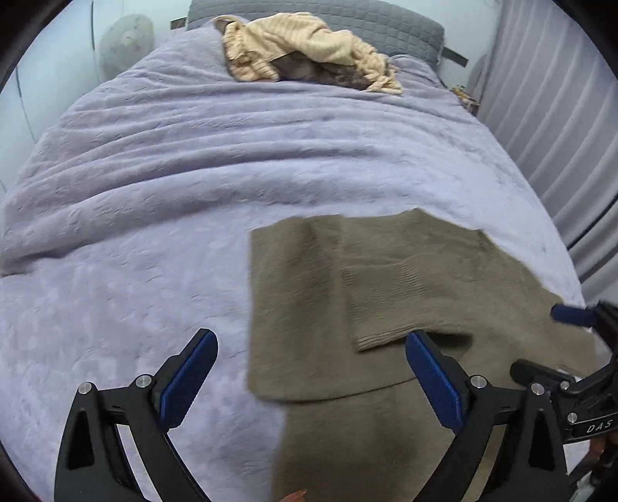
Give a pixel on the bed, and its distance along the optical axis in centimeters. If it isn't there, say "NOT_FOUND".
(192, 173), 25 cm
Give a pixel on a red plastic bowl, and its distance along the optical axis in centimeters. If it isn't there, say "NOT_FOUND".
NOT_FOUND
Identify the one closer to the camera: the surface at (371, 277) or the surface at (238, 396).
The surface at (238, 396)
